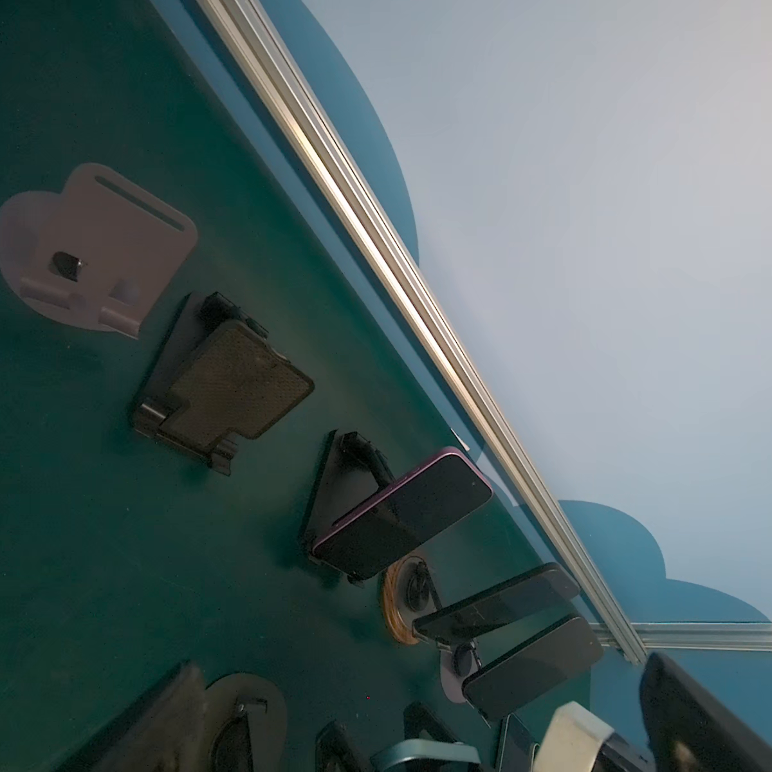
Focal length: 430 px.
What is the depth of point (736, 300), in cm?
41.5
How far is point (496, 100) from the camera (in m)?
0.356
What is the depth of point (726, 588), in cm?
73.8
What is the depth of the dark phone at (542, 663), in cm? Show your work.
Physical size ≈ 14.2 cm
Opposite edges: (472, 705), (593, 633)
Size in pixels = √((593 − 472)² + (705 − 633)²) = 141 px
Distance = focal length × physical size ÷ size in pixels = 430 × 14.2 ÷ 141 = 43.3 cm
